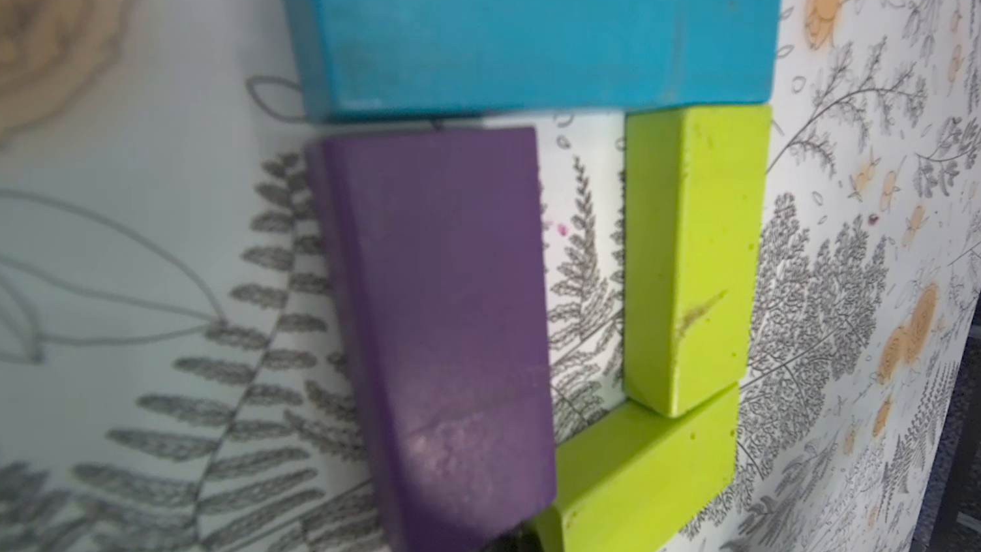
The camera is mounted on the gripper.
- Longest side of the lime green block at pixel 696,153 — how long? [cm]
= 5.8
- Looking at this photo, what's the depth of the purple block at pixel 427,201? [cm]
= 5.4
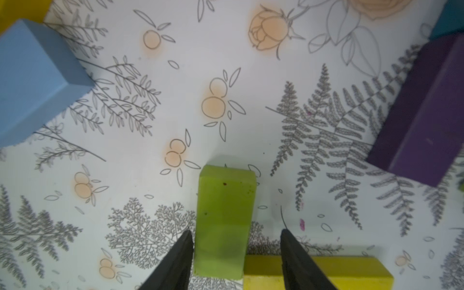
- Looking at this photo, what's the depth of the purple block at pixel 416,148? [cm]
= 7.8
